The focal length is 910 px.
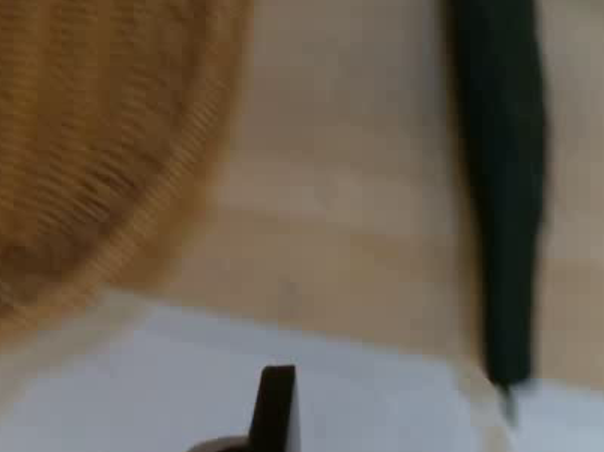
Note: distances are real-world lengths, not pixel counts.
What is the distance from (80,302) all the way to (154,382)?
0.05 m

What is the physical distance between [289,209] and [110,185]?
0.259 ft

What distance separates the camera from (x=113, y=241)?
1.234ft

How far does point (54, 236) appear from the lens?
403mm

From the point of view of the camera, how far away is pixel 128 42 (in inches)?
16.19

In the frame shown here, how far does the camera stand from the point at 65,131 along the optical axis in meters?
0.41

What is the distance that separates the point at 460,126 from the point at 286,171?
8.1 cm

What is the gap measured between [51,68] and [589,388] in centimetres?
27.1

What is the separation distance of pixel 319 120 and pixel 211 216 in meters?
0.07

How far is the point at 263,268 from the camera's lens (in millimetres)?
404

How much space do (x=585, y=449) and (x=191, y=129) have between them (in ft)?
0.68

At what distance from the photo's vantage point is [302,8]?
0.42 meters

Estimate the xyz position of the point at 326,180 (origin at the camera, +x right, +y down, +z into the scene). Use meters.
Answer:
(0.011, -0.020, 0.406)

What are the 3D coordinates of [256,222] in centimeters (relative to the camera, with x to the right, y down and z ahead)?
(-2.1, -0.1, 40.9)

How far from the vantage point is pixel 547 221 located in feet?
1.25

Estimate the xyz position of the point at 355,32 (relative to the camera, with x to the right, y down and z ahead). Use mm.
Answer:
(24, -89, 416)

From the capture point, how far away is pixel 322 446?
1.256 feet

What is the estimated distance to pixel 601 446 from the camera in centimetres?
35.9
